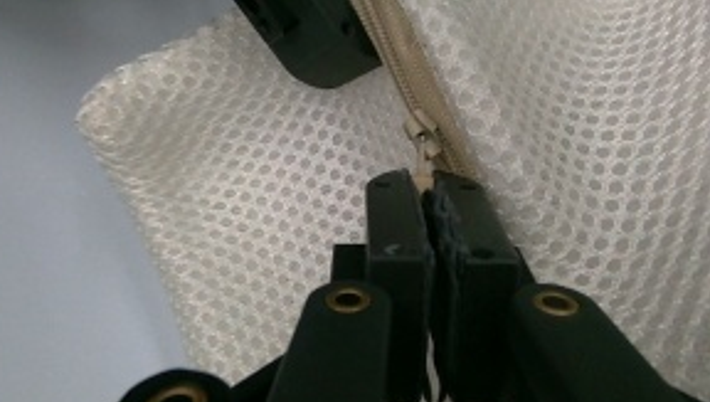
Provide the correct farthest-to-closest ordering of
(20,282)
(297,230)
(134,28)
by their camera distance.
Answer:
(134,28)
(20,282)
(297,230)

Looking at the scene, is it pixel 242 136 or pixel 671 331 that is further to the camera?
pixel 242 136

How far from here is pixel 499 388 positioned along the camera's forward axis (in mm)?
75

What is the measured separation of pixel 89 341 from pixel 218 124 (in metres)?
0.068

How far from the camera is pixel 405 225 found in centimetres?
8.1

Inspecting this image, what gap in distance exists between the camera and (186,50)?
0.129 m

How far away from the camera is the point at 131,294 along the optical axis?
151mm

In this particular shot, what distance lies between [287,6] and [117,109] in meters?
0.048

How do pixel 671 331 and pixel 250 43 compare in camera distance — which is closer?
pixel 671 331

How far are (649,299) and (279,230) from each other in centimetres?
8.0

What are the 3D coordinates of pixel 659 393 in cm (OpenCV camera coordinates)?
(3.0, 1.9, 5.3)

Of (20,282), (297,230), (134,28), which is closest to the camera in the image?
(297,230)

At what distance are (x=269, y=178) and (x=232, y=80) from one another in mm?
28

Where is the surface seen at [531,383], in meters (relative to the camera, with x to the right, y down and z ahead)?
(0.020, 0.021, 0.061)

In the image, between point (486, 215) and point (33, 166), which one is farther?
point (33, 166)

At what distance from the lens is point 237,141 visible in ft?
0.457

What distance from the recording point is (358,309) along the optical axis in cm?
6.8

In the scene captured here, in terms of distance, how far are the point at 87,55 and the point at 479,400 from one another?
0.179m

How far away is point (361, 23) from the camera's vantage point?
99mm

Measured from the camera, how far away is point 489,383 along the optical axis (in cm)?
7.5

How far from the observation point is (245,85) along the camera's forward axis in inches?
5.33

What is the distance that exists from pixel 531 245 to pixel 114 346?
110mm

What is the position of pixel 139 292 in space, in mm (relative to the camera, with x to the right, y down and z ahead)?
(-60, 25, 152)
